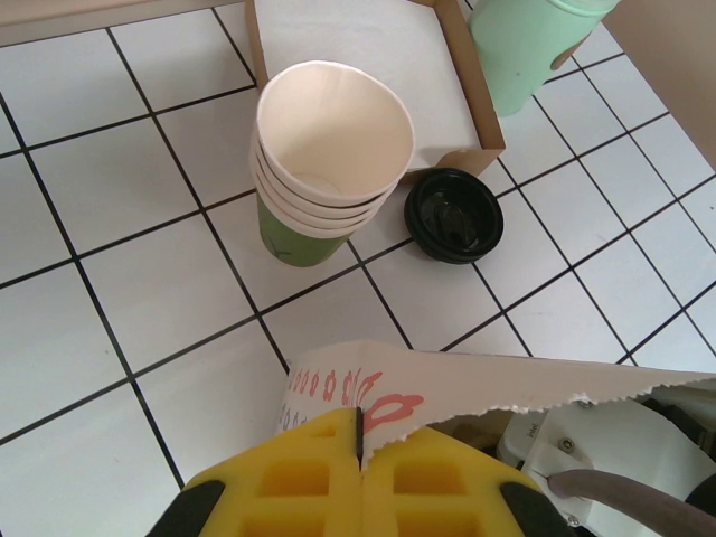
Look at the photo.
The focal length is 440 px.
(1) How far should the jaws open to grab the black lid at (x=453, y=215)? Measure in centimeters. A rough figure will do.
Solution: approx. 9 cm
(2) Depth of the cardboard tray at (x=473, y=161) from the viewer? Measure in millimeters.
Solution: approx. 411 mm
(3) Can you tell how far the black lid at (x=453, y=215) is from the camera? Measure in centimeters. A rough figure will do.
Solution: approx. 41 cm
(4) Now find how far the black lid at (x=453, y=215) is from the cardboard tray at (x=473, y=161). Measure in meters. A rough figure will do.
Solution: approx. 0.05 m
